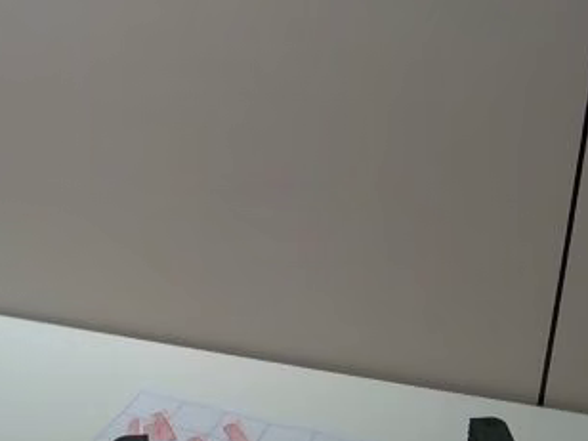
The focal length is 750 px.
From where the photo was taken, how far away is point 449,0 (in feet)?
1.944

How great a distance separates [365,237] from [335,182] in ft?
0.179

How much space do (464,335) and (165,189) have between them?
0.975ft

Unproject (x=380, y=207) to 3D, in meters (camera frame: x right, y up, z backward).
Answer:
(0.074, 0.011, -0.641)

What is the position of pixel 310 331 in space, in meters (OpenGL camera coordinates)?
(0.015, -0.101, -0.681)

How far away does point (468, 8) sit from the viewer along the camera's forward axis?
590 millimetres

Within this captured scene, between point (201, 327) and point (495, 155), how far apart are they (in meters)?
0.311

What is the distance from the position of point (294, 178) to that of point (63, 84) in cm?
23.1

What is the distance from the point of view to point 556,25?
577 millimetres

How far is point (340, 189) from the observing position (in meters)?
0.646

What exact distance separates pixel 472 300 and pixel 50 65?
1.418 feet

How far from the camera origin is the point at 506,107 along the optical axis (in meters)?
0.598

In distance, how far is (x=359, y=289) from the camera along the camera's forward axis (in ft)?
2.169

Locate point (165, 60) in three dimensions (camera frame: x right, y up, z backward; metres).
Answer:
(-0.112, 0.139, -0.662)

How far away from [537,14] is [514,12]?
0.67 inches

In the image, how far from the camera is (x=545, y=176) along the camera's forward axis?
1.974 ft

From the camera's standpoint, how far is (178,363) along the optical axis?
2.174ft

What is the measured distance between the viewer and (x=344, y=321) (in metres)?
0.671
